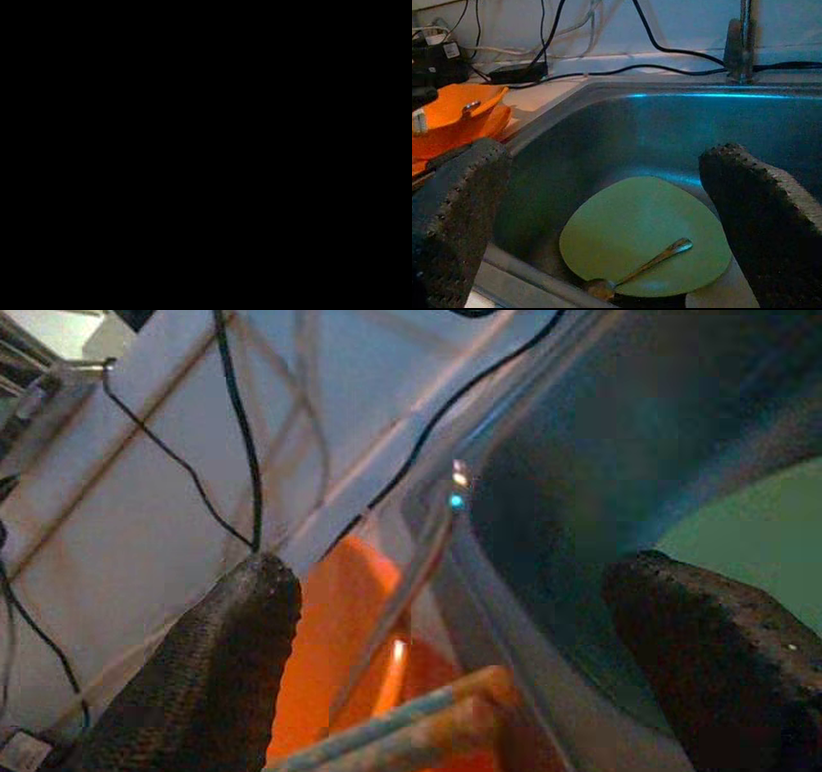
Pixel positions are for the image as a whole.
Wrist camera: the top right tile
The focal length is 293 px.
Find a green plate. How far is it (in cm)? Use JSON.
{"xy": [643, 235], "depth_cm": 41.5}
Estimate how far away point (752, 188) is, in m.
0.076
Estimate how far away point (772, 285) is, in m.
0.069
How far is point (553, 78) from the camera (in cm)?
63.4
